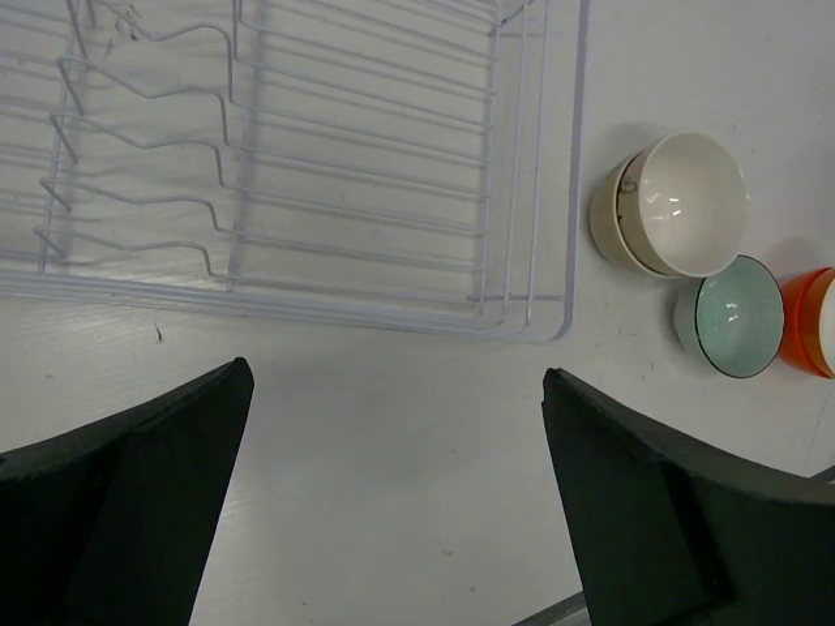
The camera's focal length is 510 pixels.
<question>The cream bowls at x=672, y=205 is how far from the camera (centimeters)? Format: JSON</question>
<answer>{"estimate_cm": 46.6}</answer>
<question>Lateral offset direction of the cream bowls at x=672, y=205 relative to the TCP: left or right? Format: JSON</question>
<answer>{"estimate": "right"}</answer>
